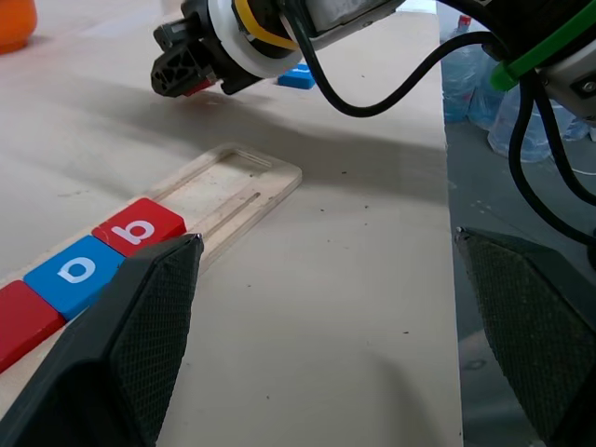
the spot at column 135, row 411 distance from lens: 2.5 inches
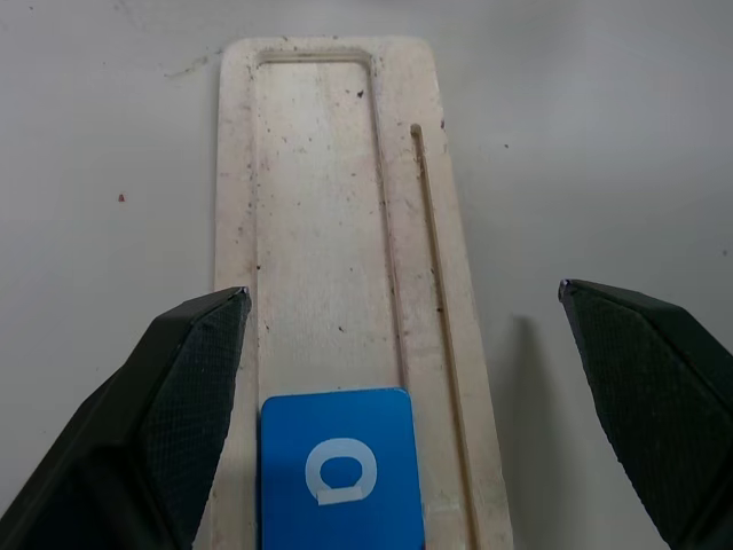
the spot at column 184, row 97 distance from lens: 5.1 inches
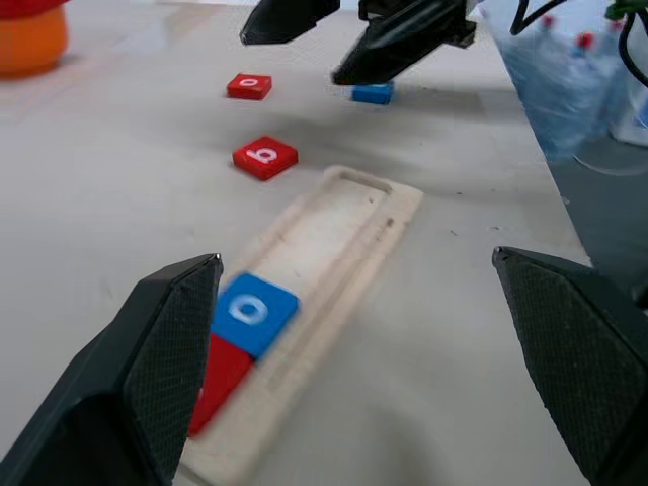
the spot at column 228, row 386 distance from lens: 5.5 inches
